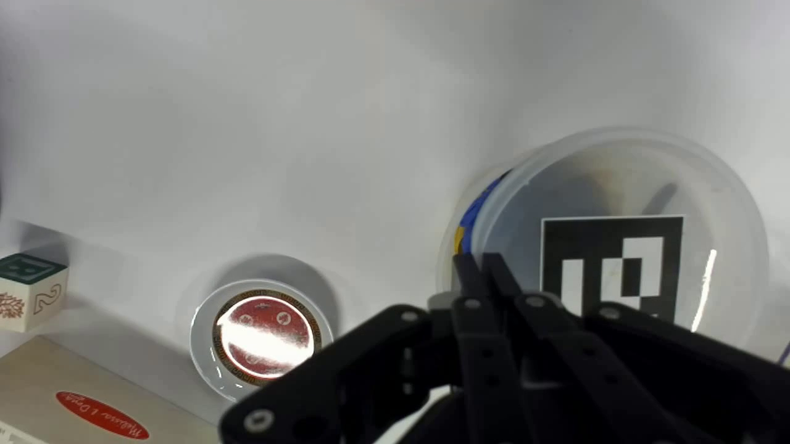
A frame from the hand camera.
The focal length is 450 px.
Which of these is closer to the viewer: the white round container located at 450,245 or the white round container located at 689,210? white round container located at 689,210
